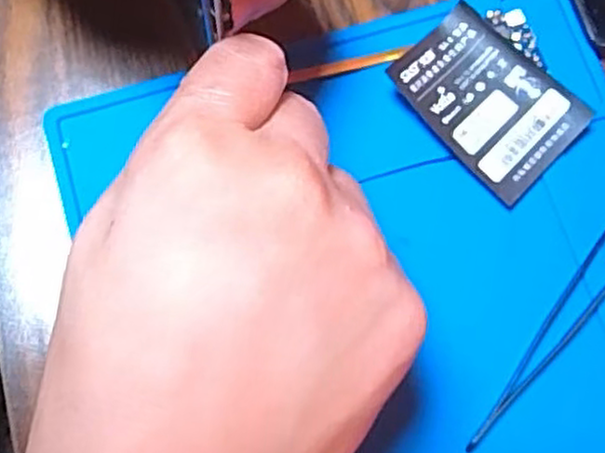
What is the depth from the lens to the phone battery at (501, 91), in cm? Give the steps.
Edge pixels: (426, 36), (554, 162)
Real size parallel to the image plane ≈ 7.3 cm
Size in the image = sqrt((554 - 426)^2 + (162 - 36)^2) = 180 px
Focal length ≈ 730 px
Depth = focal length * real size / size in the image = 730 * 7.3 / 180 = 29.6 cm
